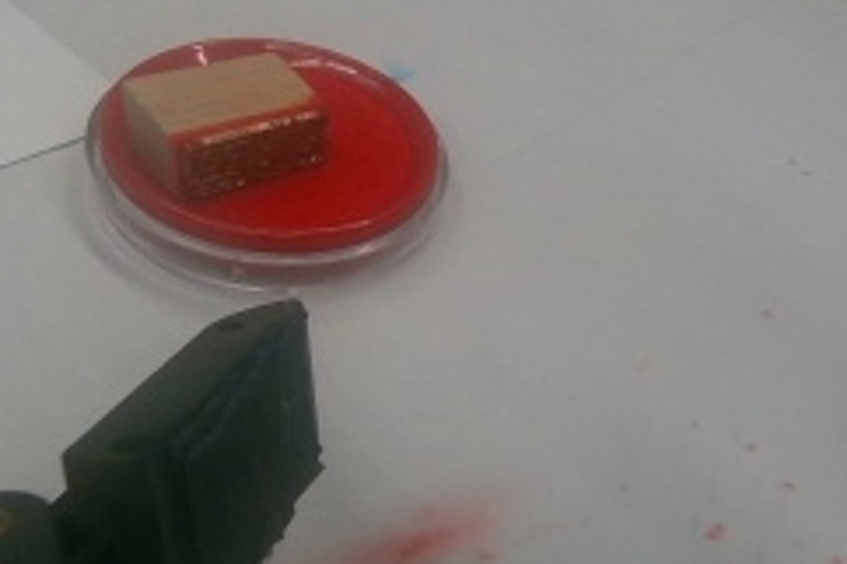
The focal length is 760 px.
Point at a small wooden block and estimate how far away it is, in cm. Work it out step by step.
Location: (225, 120)
Endpoints: (134, 144), (320, 107)
Size in the image = √((320 - 134)² + (144 - 107)²) = 190 px
Actual size ≈ 3.8 cm
Distance = focal length × actual size / size in the image = 760 × 3.8 / 190 = 15.2 cm
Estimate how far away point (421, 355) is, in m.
0.165
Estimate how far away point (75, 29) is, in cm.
20.7
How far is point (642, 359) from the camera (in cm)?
18.2
